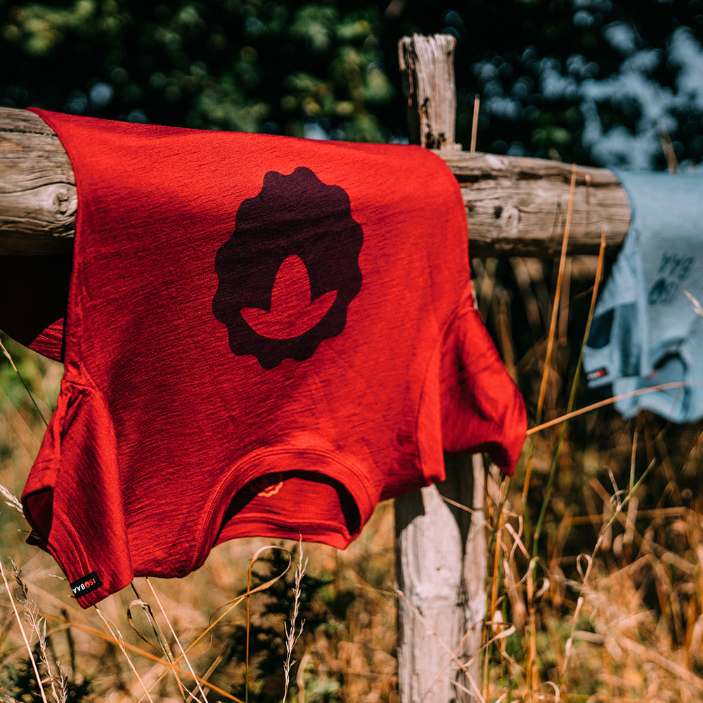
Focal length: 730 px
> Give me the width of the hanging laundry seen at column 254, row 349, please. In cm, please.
Roughly 53.0 cm.
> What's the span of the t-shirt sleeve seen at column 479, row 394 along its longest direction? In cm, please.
About 21.8 cm.
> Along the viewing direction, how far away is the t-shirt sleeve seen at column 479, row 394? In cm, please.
Looks like 88.5 cm.
